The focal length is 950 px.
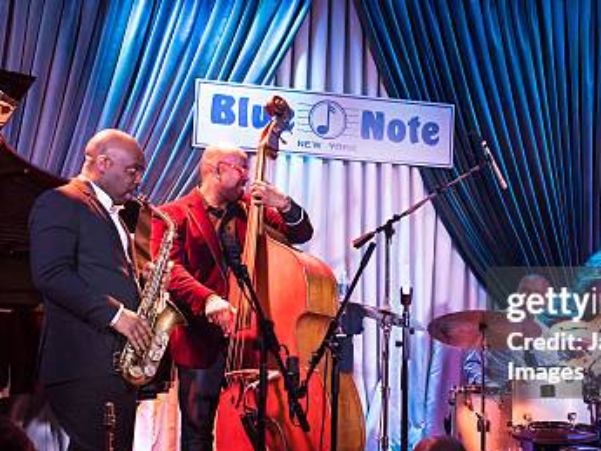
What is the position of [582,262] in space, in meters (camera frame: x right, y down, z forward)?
(2.31, 0.30, 7.64)

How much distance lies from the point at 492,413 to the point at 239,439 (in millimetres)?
2337

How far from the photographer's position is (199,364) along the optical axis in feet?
16.4

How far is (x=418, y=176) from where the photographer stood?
7.55 m

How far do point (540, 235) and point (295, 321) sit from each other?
3492 mm

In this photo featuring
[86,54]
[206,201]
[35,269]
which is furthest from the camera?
[86,54]

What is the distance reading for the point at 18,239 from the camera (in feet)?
16.0

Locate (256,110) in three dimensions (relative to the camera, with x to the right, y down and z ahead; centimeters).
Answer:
(-32, -85, 710)

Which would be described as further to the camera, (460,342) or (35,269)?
(460,342)

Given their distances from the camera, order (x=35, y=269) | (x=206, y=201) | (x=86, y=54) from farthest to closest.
1. (x=86, y=54)
2. (x=206, y=201)
3. (x=35, y=269)

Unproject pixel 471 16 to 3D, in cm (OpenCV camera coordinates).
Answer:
(141, -173, 775)

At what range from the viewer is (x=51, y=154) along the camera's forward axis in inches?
260

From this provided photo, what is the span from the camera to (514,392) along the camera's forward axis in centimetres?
623

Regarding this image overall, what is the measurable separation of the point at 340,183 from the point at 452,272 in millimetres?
1153

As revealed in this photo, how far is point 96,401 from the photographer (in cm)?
372

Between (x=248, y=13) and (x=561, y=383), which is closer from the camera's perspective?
(x=561, y=383)

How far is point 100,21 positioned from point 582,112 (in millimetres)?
3906

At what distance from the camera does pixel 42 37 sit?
6701mm

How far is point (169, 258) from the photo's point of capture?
4.68 metres

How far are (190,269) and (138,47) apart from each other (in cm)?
238

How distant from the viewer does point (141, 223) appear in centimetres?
575

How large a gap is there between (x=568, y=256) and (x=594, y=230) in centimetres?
32

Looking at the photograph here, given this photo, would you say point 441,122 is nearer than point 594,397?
No
